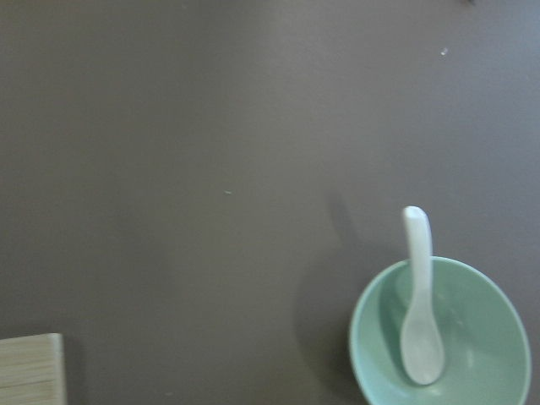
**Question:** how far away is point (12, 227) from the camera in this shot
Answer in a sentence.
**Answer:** Seen from the camera, point (12, 227) lies at a depth of 30.0 centimetres.

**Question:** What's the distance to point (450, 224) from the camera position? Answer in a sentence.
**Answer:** In this image, the depth of point (450, 224) is roughly 34.7 centimetres.

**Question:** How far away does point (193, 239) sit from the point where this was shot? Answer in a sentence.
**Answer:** Point (193, 239) is at a depth of 31.5 centimetres.

